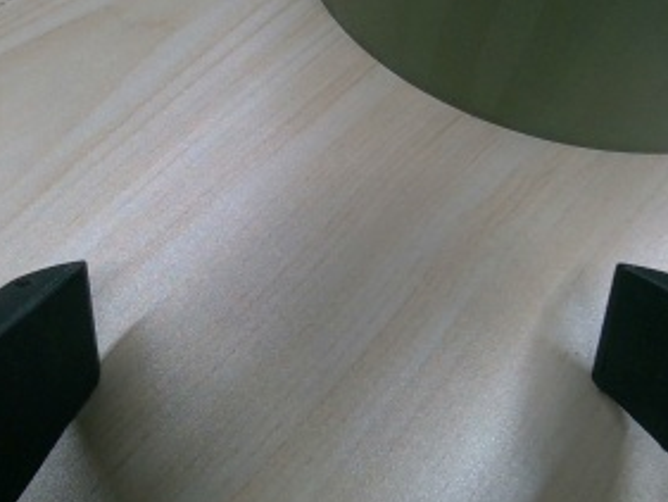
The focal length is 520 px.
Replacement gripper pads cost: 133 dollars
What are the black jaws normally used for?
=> Gripping objects
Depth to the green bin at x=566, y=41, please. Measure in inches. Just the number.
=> 4.0
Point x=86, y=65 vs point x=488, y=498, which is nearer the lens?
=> point x=488, y=498
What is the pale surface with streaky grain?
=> A wood-look tabletop
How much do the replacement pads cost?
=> The replacement gripper pads cost 133 dollars.
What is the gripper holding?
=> Nothing
